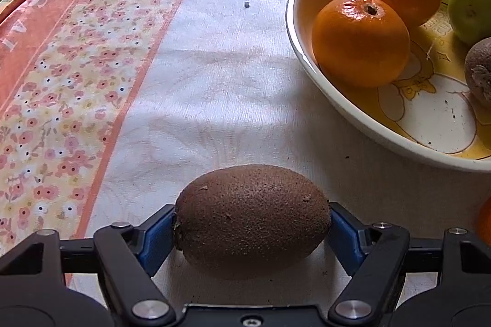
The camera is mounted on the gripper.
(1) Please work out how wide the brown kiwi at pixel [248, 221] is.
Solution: 0.059m
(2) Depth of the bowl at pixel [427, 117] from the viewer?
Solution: 0.186m
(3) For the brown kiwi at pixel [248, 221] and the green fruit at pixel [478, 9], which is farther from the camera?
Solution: the green fruit
